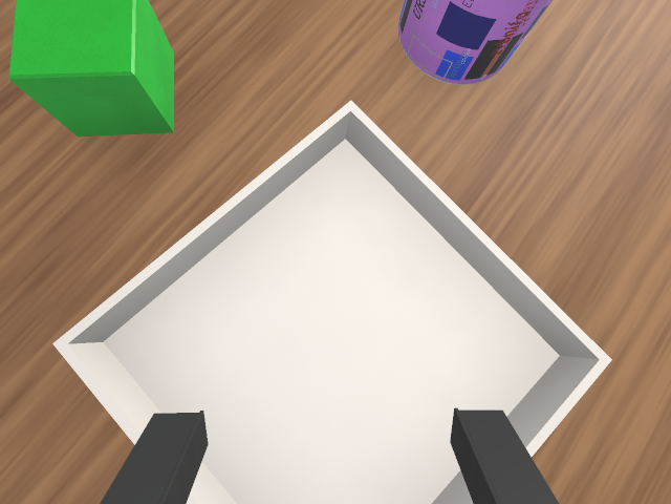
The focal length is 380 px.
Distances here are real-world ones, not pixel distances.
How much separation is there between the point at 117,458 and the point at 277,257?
0.361 ft

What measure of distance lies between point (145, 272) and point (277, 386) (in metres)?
0.075

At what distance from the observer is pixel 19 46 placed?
0.489 ft

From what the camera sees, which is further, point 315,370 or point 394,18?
point 394,18

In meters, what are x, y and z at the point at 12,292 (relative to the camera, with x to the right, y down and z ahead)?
(-0.149, 0.019, 0.175)

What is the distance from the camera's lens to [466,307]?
0.606ft

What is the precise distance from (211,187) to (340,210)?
2.60 inches

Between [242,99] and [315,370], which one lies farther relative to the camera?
[242,99]

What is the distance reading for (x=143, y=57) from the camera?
16.1 centimetres

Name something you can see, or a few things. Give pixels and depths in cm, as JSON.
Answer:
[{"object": "block", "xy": [95, 65], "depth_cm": 15.0}, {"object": "tray", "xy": [334, 333], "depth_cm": 17.8}]

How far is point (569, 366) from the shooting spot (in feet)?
0.557

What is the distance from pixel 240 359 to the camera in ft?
0.567

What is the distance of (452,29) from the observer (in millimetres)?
176

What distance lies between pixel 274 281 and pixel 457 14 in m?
0.146

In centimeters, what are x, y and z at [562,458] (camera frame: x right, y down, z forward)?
(10.5, 9.6, 17.7)

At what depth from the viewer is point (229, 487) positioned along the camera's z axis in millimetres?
162

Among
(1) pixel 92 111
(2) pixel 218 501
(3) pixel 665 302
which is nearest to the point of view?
(2) pixel 218 501

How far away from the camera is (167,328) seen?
173 mm
